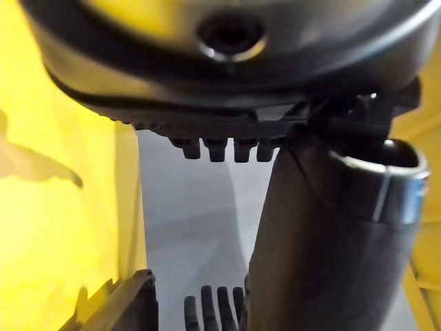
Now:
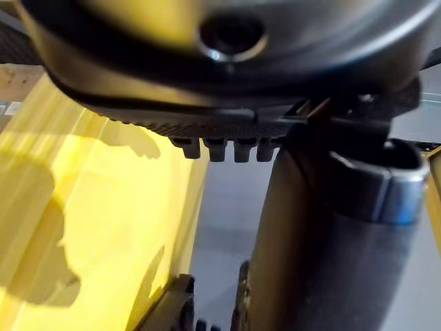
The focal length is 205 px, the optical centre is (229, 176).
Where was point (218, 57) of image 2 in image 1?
moved
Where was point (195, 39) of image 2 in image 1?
moved
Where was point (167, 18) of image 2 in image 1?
moved
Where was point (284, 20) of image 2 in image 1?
on the gripper
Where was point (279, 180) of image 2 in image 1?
on the gripper
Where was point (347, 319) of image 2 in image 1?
on the gripper
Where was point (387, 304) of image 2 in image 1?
on the gripper
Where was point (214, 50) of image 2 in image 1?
moved
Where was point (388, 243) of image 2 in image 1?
on the gripper
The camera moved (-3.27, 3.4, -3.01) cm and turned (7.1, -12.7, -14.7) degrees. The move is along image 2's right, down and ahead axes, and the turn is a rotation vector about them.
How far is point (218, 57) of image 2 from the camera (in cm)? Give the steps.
Match in image 1: it moved, so can't triangulate
Depth ≈ 4.2 cm
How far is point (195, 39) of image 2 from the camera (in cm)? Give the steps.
Match in image 1: it moved, so can't triangulate
Depth ≈ 3.9 cm
